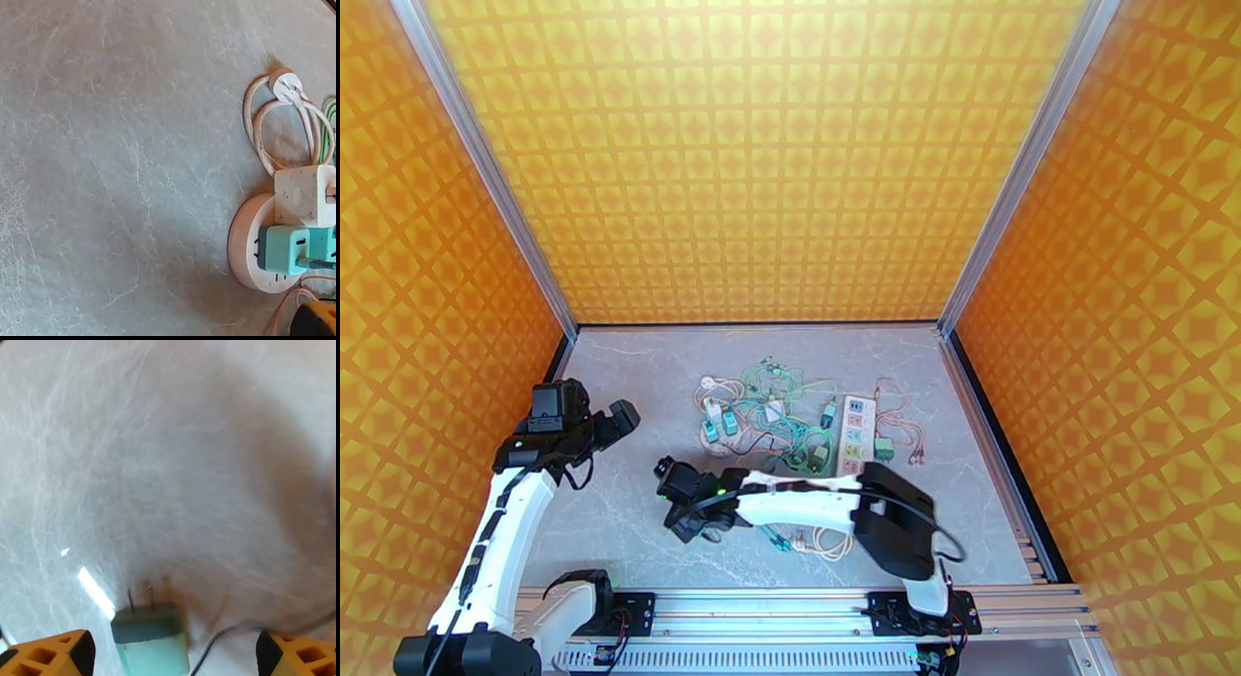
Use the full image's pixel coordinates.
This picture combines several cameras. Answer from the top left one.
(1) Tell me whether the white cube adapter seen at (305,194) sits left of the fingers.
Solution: no
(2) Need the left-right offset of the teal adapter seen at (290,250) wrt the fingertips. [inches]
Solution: 4.9 inches to the right
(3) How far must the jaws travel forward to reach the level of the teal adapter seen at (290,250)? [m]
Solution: 0.132 meters
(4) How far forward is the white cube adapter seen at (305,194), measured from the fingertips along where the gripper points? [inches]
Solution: 6.4 inches
